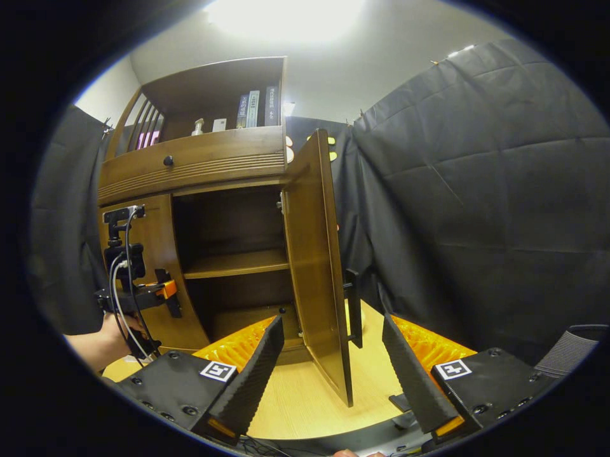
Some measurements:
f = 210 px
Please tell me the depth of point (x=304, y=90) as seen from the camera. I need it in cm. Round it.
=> roughly 135 centimetres
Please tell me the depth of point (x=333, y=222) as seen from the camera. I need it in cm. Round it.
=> roughly 19 centimetres
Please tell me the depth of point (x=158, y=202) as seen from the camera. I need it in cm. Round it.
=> roughly 40 centimetres
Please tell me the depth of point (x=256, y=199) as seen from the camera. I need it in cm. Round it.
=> roughly 78 centimetres
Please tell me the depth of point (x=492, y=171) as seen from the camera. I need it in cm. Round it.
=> roughly 49 centimetres
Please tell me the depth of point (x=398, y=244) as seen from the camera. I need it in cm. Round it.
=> roughly 107 centimetres
